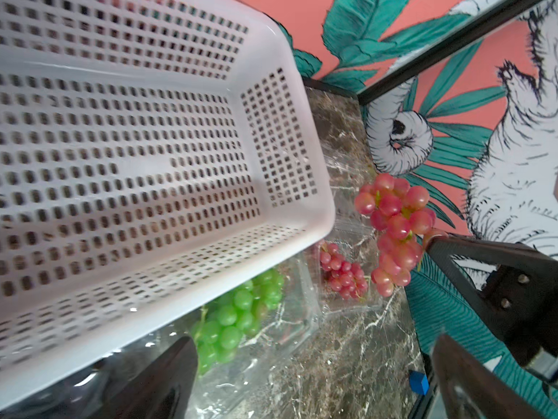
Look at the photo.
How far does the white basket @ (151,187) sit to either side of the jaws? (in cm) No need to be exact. left by 18
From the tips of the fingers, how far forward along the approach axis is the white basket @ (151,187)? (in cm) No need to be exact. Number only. 19
